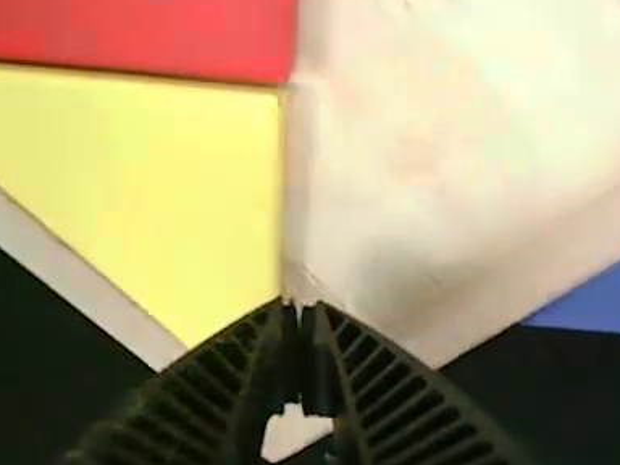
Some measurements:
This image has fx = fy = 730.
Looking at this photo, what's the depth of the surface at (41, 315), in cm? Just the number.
15.2
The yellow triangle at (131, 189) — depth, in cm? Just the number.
13.1
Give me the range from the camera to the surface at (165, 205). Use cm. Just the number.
13.2
